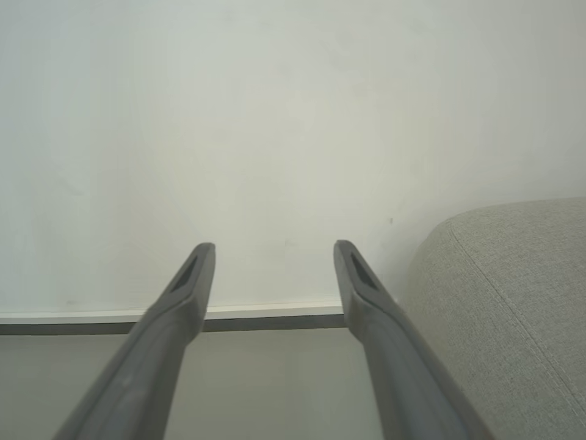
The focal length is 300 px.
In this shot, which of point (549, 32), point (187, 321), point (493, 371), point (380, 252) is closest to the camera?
point (187, 321)

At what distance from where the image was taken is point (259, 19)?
386 mm

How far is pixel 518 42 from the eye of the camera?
385mm

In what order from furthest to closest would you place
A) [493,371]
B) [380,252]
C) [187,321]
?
[380,252] → [493,371] → [187,321]

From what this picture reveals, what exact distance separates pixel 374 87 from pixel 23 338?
0.91 meters

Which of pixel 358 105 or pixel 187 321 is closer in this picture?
pixel 187 321

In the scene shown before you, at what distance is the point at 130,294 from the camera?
1.954 feet

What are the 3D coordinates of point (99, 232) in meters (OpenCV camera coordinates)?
(-0.354, 0.022, 0.531)

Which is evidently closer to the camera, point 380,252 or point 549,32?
point 549,32

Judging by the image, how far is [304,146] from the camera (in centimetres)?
45.4

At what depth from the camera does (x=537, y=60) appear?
0.39 metres

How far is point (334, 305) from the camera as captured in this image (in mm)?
584

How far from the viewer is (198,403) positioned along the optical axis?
1.638ft

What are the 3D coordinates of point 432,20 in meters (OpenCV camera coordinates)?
(0.171, -0.245, 0.380)

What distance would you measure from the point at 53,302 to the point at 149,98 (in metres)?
0.51

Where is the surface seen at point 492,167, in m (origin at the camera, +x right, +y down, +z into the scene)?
(0.301, -0.079, 0.457)

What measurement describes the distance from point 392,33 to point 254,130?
0.21m

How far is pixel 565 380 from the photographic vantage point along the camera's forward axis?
7.15 inches

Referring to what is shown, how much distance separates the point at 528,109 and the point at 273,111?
35.4 centimetres

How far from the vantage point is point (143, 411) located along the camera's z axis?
0.183ft

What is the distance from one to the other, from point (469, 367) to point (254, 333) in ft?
1.51

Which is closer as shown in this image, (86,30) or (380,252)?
(86,30)

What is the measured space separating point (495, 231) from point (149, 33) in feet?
1.59
